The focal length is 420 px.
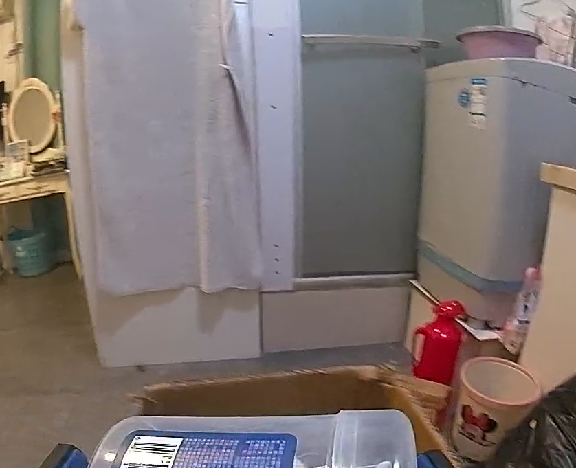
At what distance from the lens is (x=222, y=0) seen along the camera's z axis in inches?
47.21

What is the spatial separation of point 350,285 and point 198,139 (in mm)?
758

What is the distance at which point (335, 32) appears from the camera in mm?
1382

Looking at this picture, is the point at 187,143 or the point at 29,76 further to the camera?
the point at 29,76

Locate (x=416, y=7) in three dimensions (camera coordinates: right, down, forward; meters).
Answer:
(0.491, -0.885, 1.403)

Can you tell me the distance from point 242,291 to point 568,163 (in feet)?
3.79

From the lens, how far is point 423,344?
115.4cm

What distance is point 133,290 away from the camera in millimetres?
1347

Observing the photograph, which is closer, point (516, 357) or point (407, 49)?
point (516, 357)

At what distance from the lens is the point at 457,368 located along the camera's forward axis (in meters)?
1.14

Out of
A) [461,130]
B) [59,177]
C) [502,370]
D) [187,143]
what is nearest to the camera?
[502,370]

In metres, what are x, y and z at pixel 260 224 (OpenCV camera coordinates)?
(-0.095, -0.034, 1.466)

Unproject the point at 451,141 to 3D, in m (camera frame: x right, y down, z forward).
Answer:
(0.513, -0.309, 1.258)

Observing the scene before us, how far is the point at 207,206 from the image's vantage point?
1327mm

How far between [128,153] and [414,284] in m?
1.09

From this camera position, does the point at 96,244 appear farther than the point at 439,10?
No

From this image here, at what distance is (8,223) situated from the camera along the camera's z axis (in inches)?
104.00

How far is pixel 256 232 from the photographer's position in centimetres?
142.2

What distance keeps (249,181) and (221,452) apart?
1304mm

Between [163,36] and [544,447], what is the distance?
4.846 ft

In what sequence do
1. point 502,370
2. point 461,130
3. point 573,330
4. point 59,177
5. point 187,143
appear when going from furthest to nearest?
point 59,177 > point 187,143 > point 461,130 > point 502,370 > point 573,330

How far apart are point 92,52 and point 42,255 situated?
195.9 cm

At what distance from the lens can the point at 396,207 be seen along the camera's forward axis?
5.054 ft
